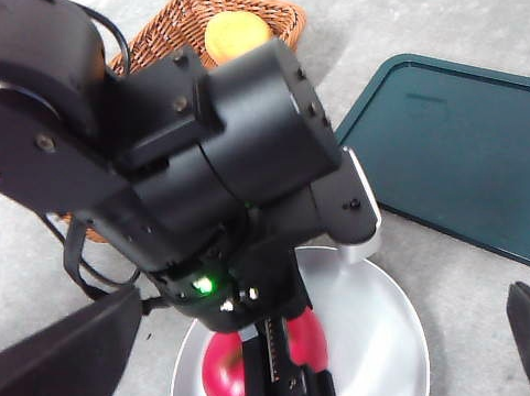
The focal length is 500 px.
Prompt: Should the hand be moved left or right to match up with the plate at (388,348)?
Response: right

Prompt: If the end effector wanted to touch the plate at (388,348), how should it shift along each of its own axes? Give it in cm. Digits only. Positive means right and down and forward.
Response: [+4.3, +15.7, +17.0]

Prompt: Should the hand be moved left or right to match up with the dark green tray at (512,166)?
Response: right

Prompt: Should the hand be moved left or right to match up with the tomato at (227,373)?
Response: left

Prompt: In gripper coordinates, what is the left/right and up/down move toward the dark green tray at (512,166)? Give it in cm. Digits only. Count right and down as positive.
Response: [+14.7, +5.9]

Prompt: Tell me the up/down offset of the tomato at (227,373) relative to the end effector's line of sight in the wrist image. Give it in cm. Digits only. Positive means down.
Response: +14.8

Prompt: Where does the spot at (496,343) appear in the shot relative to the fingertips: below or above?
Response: below

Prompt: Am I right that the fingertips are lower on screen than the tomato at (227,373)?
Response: no

